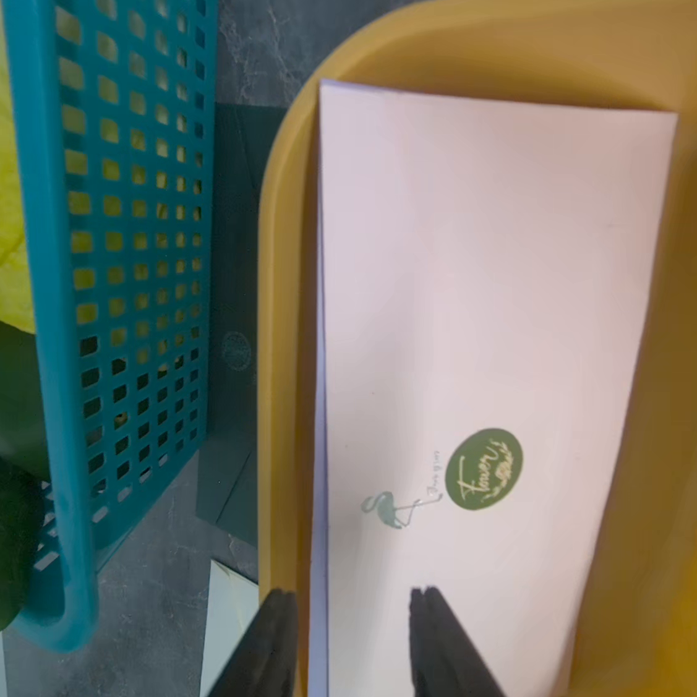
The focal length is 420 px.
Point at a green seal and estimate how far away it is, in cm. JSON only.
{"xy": [485, 463], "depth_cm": 14.6}
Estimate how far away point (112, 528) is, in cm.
16.6
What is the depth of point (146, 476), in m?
0.186
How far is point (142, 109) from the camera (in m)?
0.140
